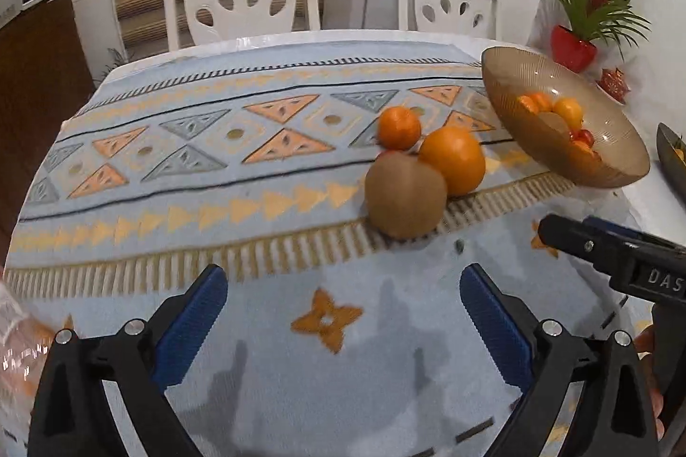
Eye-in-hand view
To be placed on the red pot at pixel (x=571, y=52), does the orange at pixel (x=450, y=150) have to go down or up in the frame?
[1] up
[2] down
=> [1]
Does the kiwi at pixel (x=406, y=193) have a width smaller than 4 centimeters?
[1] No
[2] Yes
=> [1]
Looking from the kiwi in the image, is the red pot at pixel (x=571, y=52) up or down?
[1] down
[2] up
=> [2]
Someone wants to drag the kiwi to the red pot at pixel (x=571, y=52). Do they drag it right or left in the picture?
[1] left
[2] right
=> [2]
